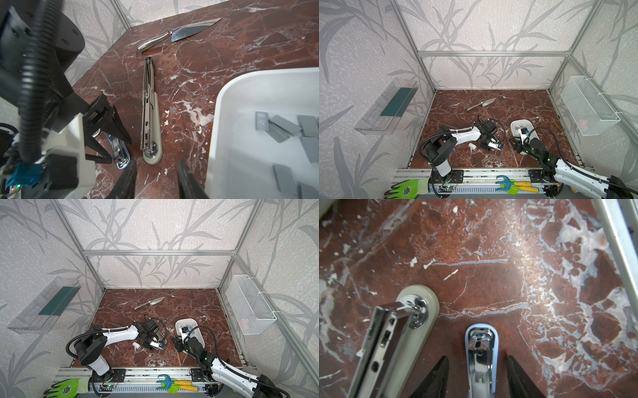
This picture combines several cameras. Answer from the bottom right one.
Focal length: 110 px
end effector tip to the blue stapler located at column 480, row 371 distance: 0.8 centimetres
